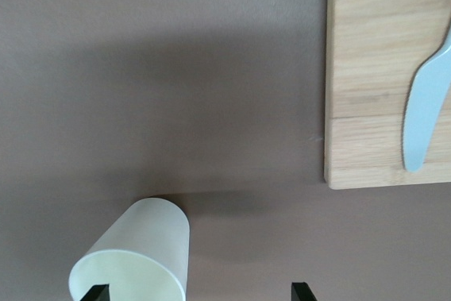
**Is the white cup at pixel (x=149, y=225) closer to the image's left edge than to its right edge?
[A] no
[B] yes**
B

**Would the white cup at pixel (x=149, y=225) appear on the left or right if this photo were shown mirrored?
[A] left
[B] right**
B

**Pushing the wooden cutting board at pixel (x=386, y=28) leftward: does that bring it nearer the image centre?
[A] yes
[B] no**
A

